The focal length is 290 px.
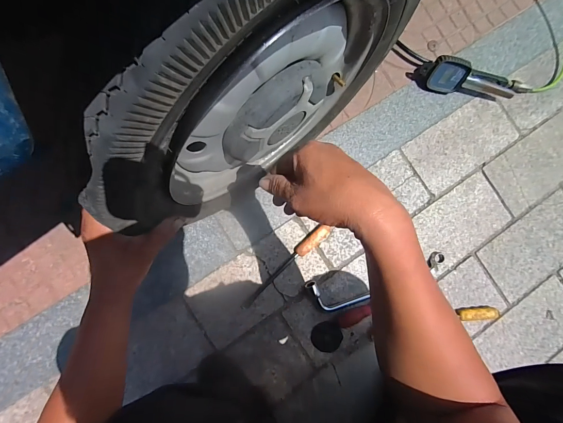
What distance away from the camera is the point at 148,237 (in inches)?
13.45

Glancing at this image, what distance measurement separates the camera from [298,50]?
0.927 ft

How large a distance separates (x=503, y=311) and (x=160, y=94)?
84.9 centimetres

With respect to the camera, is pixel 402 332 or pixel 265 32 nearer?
pixel 265 32

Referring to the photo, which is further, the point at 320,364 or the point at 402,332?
the point at 320,364

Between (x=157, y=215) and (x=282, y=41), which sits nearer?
(x=282, y=41)

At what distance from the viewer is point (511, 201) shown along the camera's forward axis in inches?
28.55

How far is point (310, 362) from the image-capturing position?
0.638 m

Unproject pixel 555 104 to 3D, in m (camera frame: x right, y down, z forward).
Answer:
(0.711, -0.277, 0.754)

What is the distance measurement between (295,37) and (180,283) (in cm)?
53.5

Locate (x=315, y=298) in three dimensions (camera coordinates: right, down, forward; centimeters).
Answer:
(7.5, 19.4, 64.5)

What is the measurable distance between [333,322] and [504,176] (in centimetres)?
56.0

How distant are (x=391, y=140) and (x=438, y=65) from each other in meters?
0.194

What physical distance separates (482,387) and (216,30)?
1.208 feet

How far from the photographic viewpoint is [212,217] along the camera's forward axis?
646 millimetres

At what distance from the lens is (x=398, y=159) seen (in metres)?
0.706

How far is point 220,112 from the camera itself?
0.284 metres

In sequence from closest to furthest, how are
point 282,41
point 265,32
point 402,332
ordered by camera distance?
point 265,32 → point 282,41 → point 402,332

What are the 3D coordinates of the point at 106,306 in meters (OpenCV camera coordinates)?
(-0.205, 0.111, 0.340)

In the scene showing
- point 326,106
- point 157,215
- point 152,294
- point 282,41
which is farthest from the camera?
point 152,294

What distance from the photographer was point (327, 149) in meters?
0.298

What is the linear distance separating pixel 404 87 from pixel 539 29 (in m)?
0.412

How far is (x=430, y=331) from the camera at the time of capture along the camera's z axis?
0.274 m
